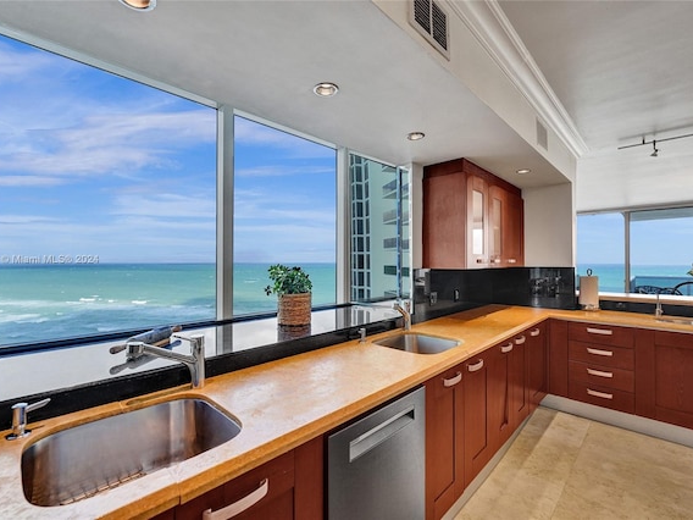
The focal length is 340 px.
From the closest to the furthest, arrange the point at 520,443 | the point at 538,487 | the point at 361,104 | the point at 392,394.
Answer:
the point at 392,394
the point at 361,104
the point at 538,487
the point at 520,443

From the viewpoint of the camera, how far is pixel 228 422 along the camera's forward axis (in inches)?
41.4

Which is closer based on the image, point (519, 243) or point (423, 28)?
point (423, 28)

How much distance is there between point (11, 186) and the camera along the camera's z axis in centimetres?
139

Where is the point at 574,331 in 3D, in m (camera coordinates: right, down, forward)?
(1.93, 0.61, 2.97)

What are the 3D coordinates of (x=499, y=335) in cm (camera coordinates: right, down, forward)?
(96, 47, 219)

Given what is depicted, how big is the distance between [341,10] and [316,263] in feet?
5.93

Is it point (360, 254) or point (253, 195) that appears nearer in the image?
point (253, 195)

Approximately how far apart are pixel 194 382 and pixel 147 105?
1578mm

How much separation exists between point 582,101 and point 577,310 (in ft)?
6.07

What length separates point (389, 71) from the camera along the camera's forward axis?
4.52 feet

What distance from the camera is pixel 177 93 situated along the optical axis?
1.89 meters

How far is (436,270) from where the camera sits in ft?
9.57

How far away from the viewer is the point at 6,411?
909mm

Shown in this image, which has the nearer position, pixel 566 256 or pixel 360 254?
pixel 360 254

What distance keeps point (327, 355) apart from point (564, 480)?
1733mm

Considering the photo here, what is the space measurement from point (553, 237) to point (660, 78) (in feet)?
5.05

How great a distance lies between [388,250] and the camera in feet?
10.1

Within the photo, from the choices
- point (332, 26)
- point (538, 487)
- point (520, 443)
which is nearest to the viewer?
point (332, 26)

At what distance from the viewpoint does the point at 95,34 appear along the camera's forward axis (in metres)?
1.13

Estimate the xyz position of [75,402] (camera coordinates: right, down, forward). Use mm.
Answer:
(-838, 438, 1014)

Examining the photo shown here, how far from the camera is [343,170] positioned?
276 cm

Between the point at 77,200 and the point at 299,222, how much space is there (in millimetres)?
1440
